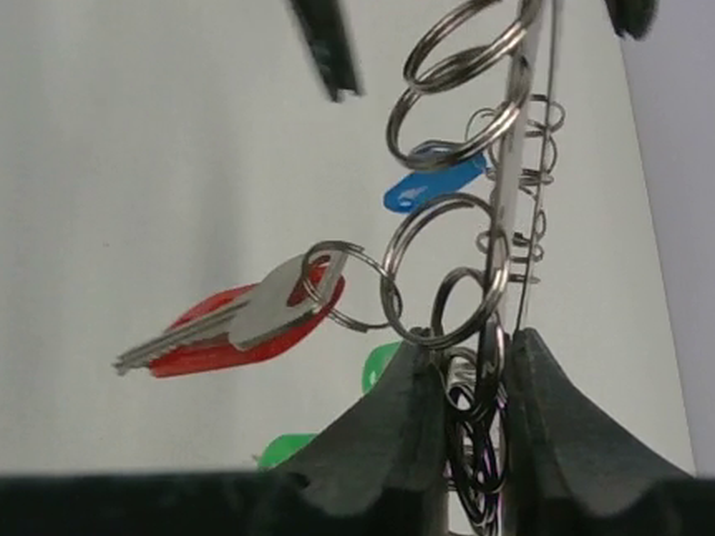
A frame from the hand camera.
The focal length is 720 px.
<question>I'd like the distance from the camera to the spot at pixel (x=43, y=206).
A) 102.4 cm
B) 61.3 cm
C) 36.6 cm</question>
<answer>C) 36.6 cm</answer>
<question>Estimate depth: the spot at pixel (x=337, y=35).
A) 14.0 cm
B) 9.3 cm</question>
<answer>A) 14.0 cm</answer>
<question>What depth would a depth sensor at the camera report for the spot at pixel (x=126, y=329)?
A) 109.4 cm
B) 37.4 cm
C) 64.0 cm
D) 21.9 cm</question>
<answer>B) 37.4 cm</answer>
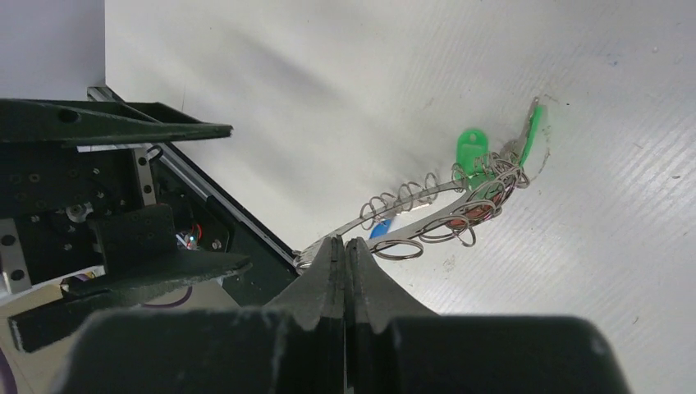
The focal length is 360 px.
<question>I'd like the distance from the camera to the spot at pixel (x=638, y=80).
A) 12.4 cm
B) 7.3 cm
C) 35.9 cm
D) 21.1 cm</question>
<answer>D) 21.1 cm</answer>
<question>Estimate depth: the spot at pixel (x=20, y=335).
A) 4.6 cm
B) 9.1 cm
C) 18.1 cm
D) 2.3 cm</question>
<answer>C) 18.1 cm</answer>
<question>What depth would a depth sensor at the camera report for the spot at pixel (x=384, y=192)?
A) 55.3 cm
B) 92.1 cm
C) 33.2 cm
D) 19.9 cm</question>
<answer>C) 33.2 cm</answer>
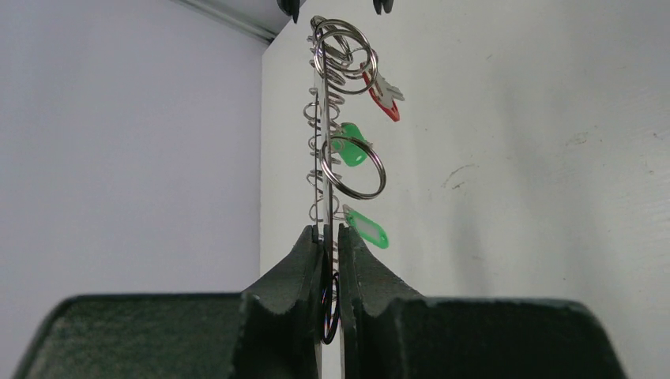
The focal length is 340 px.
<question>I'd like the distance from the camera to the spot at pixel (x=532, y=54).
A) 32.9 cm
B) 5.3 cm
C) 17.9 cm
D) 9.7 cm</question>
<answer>A) 32.9 cm</answer>
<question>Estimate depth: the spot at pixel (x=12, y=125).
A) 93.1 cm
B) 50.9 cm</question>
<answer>B) 50.9 cm</answer>
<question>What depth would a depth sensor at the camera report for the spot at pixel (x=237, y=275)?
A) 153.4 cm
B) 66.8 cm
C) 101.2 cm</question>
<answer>B) 66.8 cm</answer>
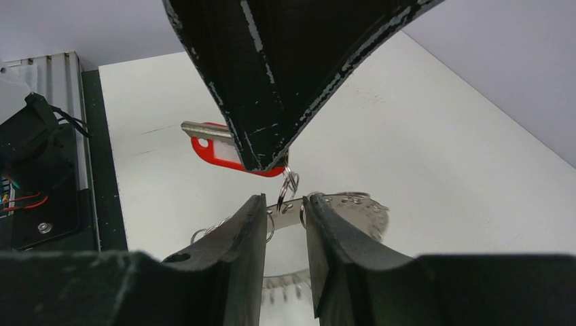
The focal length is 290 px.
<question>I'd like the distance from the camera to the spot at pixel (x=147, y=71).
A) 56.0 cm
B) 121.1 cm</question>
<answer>A) 56.0 cm</answer>
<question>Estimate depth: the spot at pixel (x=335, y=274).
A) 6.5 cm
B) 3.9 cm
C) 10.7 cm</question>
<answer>A) 6.5 cm</answer>
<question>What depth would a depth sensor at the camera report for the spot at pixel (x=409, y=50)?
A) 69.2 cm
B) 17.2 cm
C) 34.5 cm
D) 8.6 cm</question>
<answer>A) 69.2 cm</answer>
